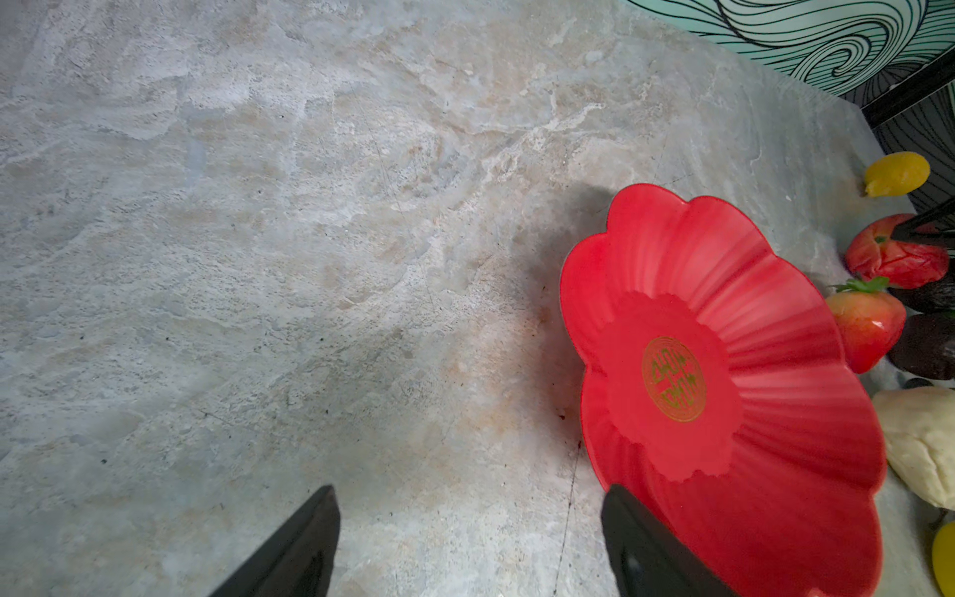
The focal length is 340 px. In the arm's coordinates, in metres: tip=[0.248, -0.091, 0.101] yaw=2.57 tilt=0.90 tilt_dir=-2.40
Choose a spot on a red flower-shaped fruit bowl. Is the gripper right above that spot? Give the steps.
Red flower-shaped fruit bowl: pixel (727, 415)
Where the gripper would land: (413, 480)
Error right in the picture ≈ 0.242 m
Error up in the picture ≈ 0.037 m
Picture right, in the arm's axes = (cos(yaw), sin(yaw)) = (cos(2.57), sin(2.57)) = (-0.841, 0.541)
Picture up, in the arm's axes = (-sin(yaw), cos(yaw)) = (-0.541, -0.841)
Move = error right × picture right + error up × picture up = 0.242 × (-0.841, 0.541) + 0.037 × (-0.541, -0.841) = (-0.224, 0.100) m
Goal = tip + move = (0.248, -0.091) + (-0.224, 0.100) = (0.024, 0.009) m
Length of the move = √((-0.224)² + 0.100²) = 0.245 m
Lined up (within 0.02 m)? 0.245 ≥ 0.02, so no
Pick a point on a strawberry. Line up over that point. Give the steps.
Strawberry: pixel (867, 309)
Where the gripper would land: (413, 480)
Error right in the picture ≈ 0.394 m
Error up in the picture ≈ 0.121 m
Picture right, in the arm's axes = (cos(yaw), sin(yaw)) = (cos(2.57), sin(2.57)) = (-0.841, 0.541)
Picture up, in the arm's axes = (-sin(yaw), cos(yaw)) = (-0.541, -0.841)
Move = error right × picture right + error up × picture up = 0.394 × (-0.841, 0.541) + 0.121 × (-0.541, -0.841) = (-0.397, 0.111) m
Goal = tip + move = (0.248, -0.091) + (-0.397, 0.111) = (-0.149, 0.020) m
Length of the move = √((-0.397)² + 0.111²) = 0.412 m
Lined up to begin with (within 0.02 m)? 0.412 ≥ 0.02, so no
